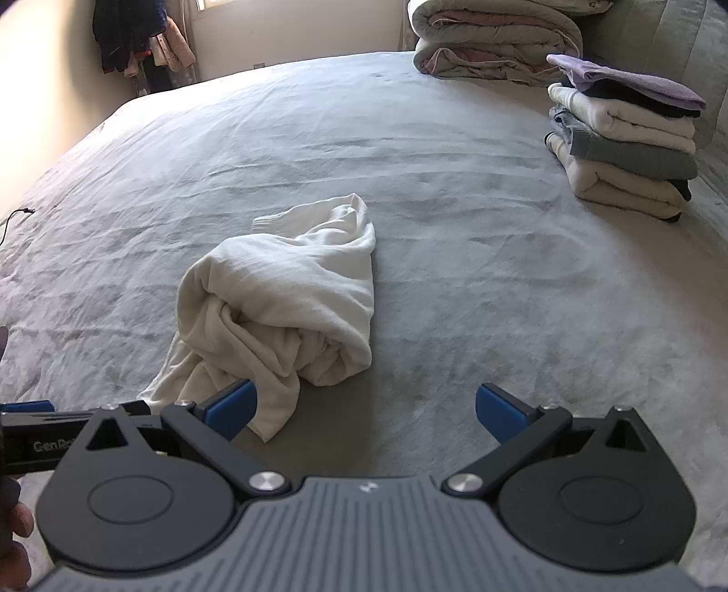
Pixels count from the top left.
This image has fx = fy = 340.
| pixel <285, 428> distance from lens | 20 centimeters |
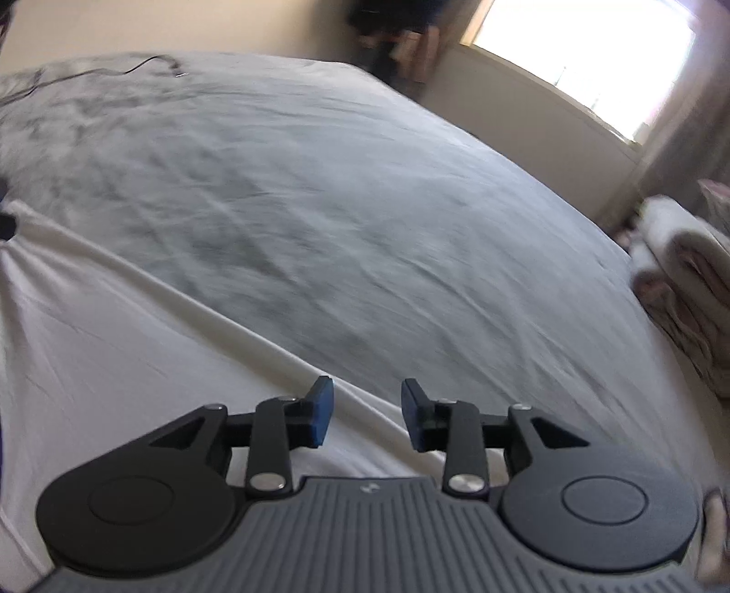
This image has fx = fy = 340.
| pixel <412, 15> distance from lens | 157 centimeters |
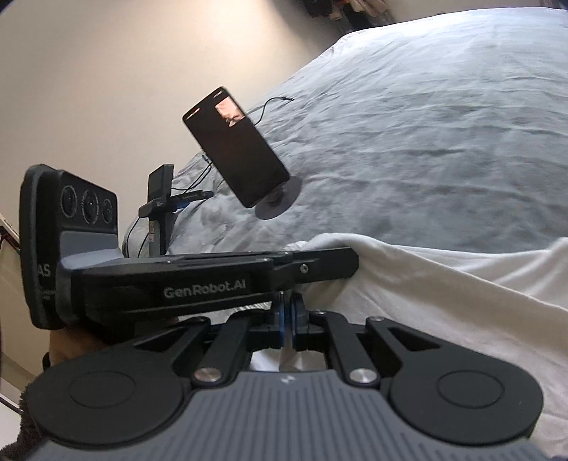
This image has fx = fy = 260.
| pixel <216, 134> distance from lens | 33 centimeters |
